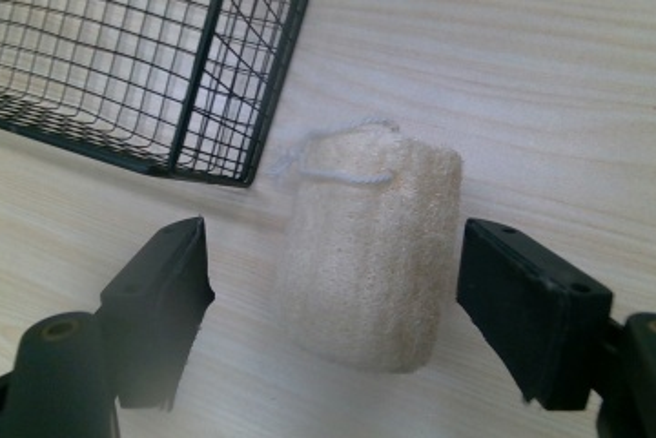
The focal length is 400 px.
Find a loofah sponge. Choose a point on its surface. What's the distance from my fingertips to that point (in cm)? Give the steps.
Where the fingertips would meet: pixel (329, 241), depth ≈ 11.2 cm
Loofah sponge: pixel (365, 285), depth ≈ 12.6 cm
Ahead = object depth - fingertip depth = 12.6 - 11.2 = 1.4 cm
Right of the fingertips ≈ 1.2 cm
Down from the fingertips ≈ 1.5 cm
Distance = sqrt(ahead^2 + right^2 + down^2) = sqrt(1.4^2 + 1.2^2 + 1.5^2) = 2.4 cm
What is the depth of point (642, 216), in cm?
16.1
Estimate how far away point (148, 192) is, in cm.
21.6
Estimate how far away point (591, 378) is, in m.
0.068
